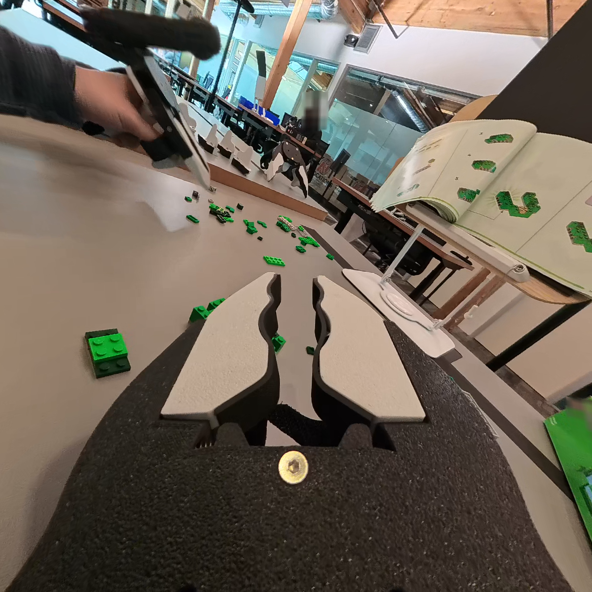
<question>Is the flat green box at (573,474) in front of the smooth beige table at (80,272), as seen from the camera? True or false?</question>
<answer>false</answer>
<question>Would you say the dark green plate at (112,368) is behind the white stand at (407,307), depth-wise, from the camera's view? True or false?</question>
<answer>false</answer>
<question>Tell me the depth offset from the spot at pixel (216,334) to the spot at pixel (110,311). No need to be exact.</question>
<answer>approx. 0.09 m</answer>
<question>Which one is closer up, the spot at pixel (124,381) or the spot at pixel (49,71)?</question>
<answer>the spot at pixel (124,381)</answer>
<question>farther from camera: the spot at pixel (244,118) than the spot at pixel (25,516)? True or false?</question>
<answer>true</answer>
<question>How far does the camera sit from the spot at pixel (522,98)? No need to be exact.</question>
<answer>approx. 0.39 m</answer>
